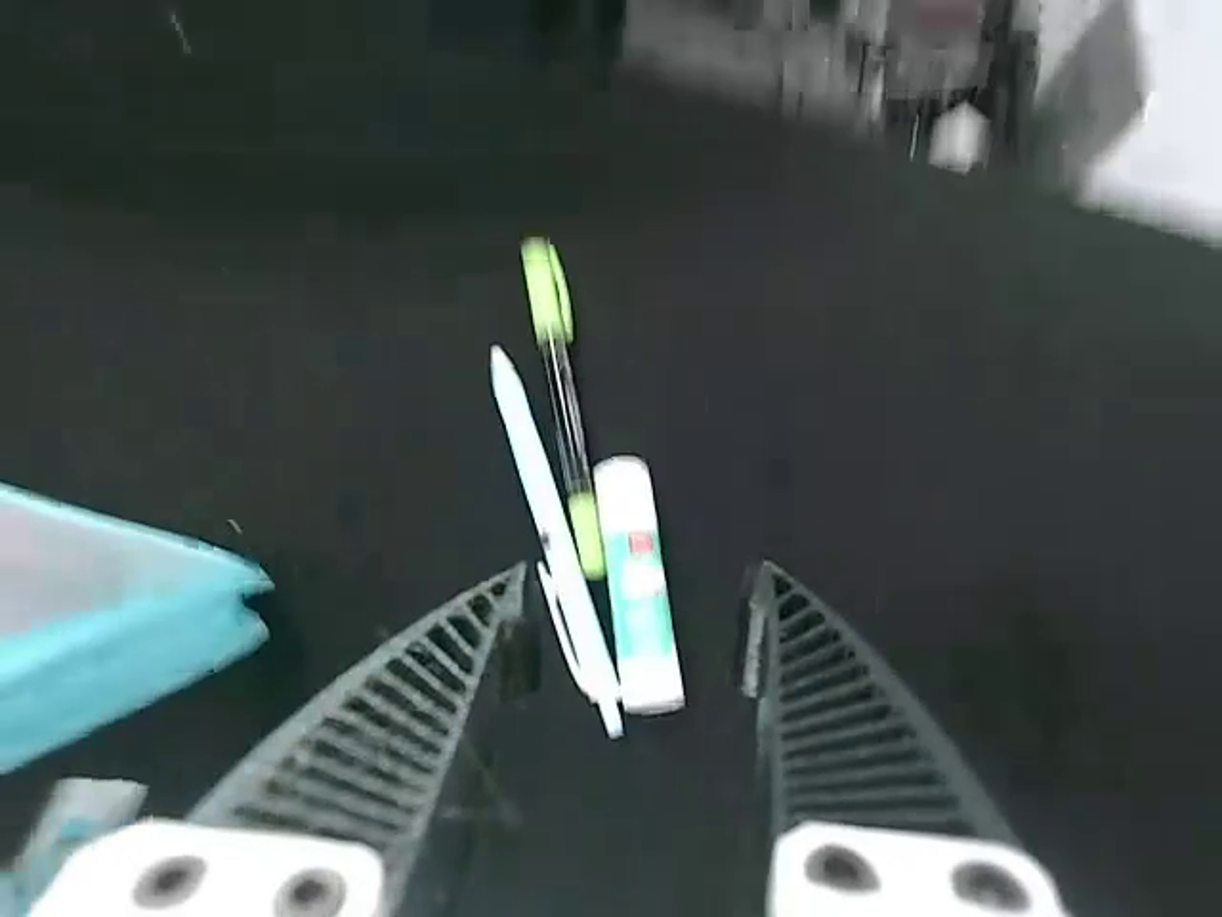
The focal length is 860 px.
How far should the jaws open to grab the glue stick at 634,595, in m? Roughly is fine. 0.02
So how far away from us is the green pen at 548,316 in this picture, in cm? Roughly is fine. 32
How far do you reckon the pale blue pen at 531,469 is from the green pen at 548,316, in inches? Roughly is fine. 2
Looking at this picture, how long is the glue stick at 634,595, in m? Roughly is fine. 0.09
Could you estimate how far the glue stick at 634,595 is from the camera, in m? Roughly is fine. 0.28
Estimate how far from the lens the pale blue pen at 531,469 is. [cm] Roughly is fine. 30
